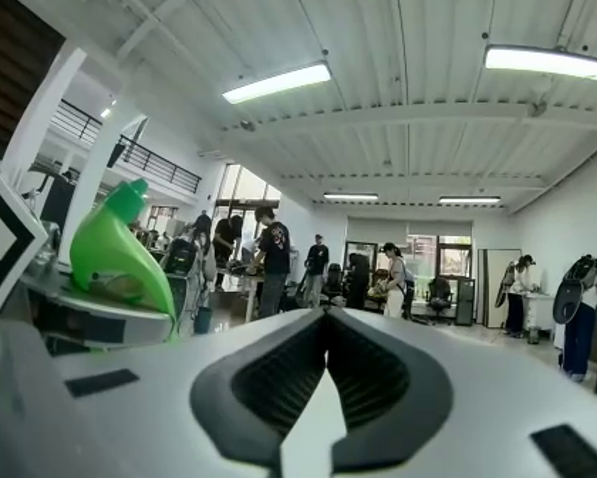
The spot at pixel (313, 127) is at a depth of 2.38 m.
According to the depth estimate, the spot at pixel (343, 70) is 1.63 m from the camera.
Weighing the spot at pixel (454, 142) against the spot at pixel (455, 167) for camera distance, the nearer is the spot at pixel (454, 142).
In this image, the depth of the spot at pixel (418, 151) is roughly 2.67 m.
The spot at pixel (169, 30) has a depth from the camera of 1.35 m.
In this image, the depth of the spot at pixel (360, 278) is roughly 4.47 m.
